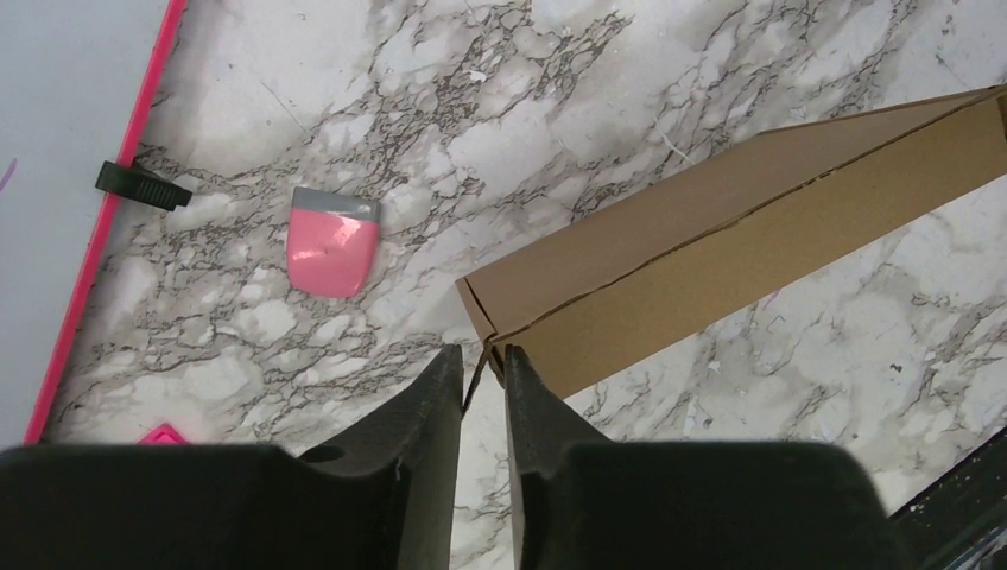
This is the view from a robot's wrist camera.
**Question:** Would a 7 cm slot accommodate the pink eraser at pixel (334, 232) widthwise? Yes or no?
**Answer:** yes

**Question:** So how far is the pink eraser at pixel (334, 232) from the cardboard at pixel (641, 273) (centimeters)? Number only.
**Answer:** 15.9

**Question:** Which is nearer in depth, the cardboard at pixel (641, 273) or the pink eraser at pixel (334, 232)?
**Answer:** cardboard

